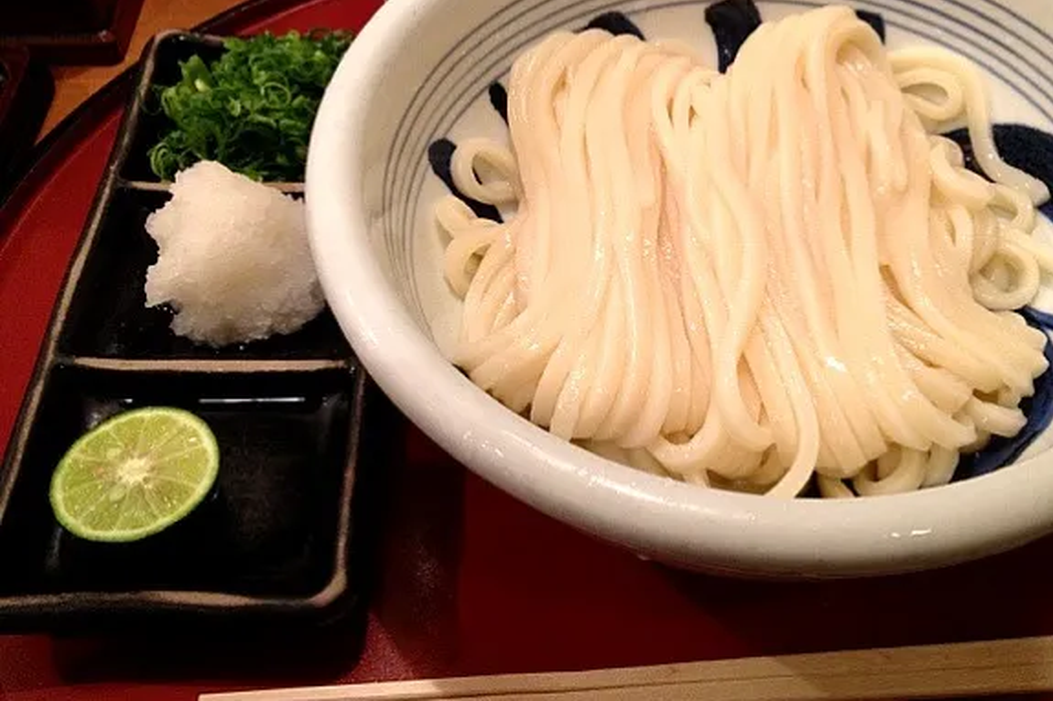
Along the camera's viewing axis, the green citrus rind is 376 millimetres out.
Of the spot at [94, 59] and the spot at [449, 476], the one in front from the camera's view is the spot at [449, 476].
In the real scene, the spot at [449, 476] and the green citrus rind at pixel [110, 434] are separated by 80 millimetres, point to point.
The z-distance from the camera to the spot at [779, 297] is 347 millimetres.
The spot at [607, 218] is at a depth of 359 millimetres.
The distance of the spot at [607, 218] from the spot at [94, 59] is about 205 millimetres.
